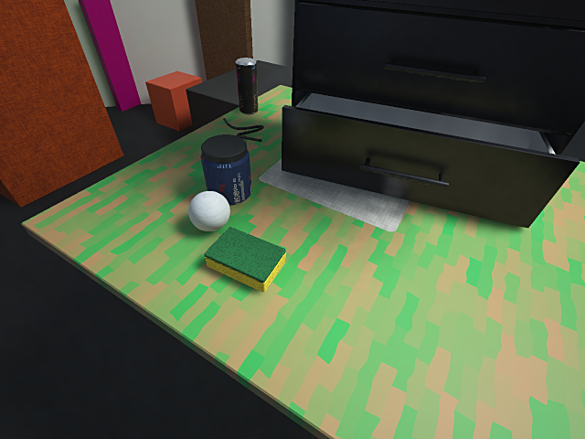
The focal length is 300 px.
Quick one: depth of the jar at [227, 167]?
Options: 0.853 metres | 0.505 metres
0.505 metres

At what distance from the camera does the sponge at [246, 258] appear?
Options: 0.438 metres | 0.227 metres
0.438 metres

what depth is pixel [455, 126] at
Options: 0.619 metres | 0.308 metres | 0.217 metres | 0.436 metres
0.619 metres

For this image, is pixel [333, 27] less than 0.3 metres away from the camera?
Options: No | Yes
No

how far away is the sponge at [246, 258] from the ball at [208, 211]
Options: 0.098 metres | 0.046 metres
0.098 metres

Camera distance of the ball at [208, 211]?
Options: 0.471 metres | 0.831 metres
0.471 metres

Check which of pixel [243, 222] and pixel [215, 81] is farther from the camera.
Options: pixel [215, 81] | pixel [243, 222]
pixel [215, 81]

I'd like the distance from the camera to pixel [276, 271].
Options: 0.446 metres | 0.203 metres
0.446 metres

